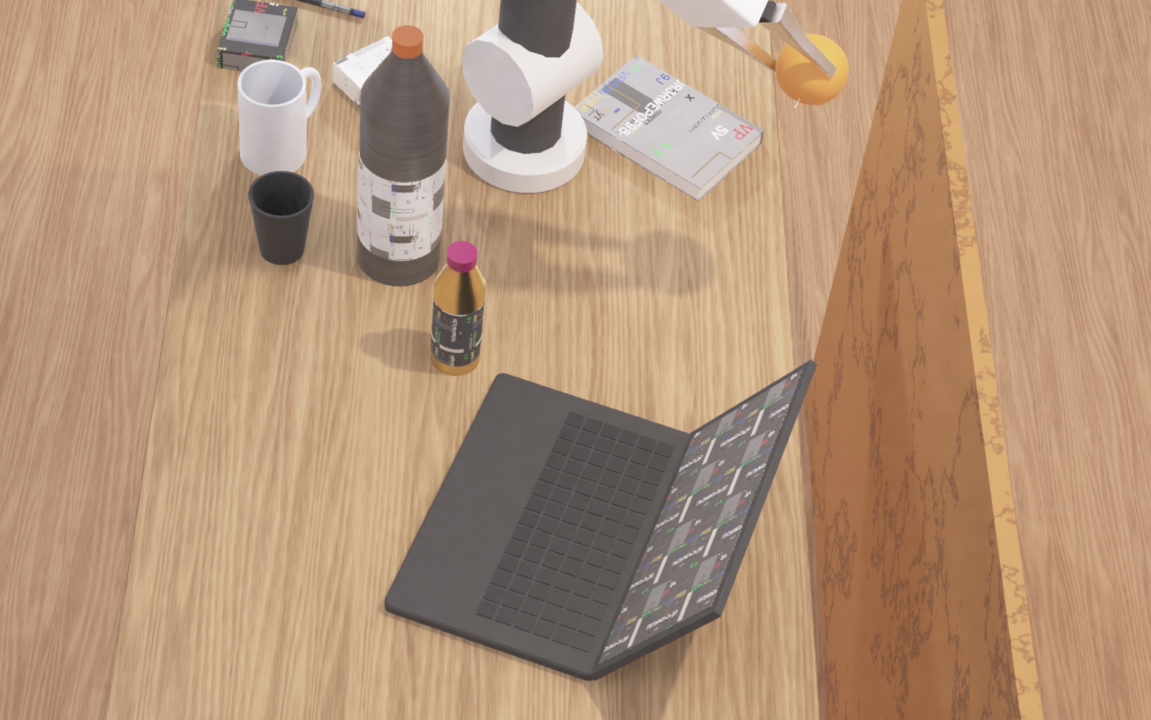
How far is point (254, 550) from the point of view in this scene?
90.61 inches

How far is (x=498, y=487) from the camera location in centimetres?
235.9

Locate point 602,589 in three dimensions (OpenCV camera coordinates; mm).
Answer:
(26, 217, 2290)

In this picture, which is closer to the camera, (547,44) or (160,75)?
(547,44)

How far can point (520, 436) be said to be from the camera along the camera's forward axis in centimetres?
240.2

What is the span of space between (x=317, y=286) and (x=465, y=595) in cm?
42.1

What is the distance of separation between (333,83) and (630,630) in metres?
0.818

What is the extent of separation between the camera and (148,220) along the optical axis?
3559mm

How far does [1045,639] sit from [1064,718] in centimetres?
12.2

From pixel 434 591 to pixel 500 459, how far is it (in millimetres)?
171

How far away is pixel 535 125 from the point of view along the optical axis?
2.594 meters

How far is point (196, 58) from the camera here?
12.432 feet

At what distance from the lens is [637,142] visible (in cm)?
267.1

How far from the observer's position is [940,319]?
100.87 inches

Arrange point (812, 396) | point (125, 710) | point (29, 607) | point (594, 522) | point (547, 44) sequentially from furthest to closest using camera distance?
point (812, 396) → point (29, 607) → point (547, 44) → point (594, 522) → point (125, 710)

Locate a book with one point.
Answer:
(668, 128)

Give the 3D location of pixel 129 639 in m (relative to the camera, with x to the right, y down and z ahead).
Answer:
(-0.410, 0.256, 2.226)

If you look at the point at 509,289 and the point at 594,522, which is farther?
the point at 509,289
